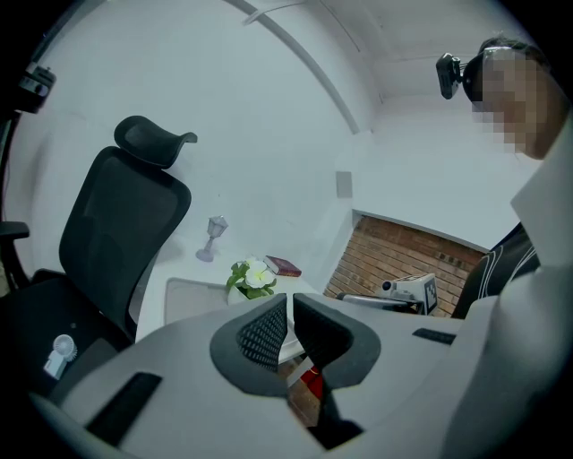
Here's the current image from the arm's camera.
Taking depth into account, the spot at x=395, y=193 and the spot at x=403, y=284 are nine hundred eighty-one millimetres apart.
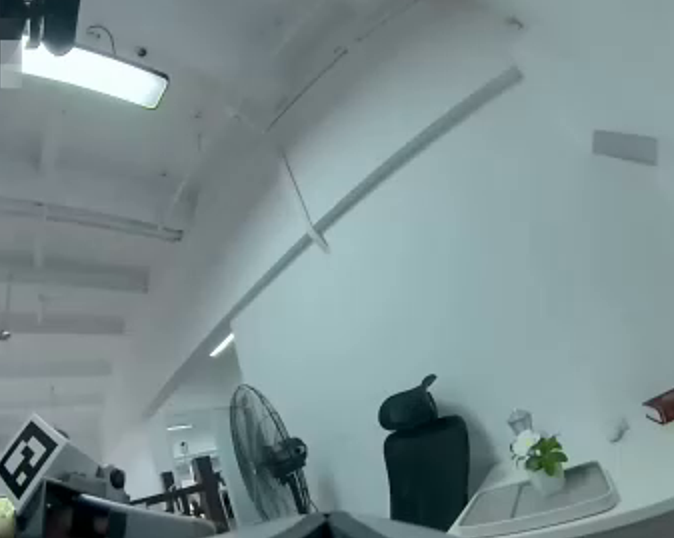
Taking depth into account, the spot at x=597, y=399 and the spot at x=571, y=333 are two hundred thirty-two millimetres apart.
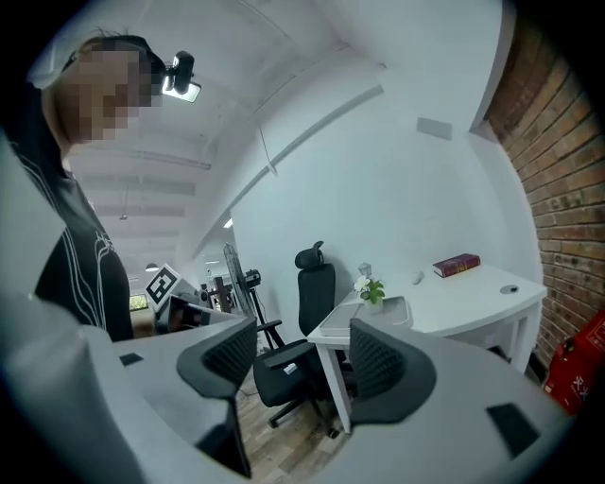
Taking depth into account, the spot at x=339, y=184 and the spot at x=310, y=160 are three hundred sixty-seven millimetres apart.
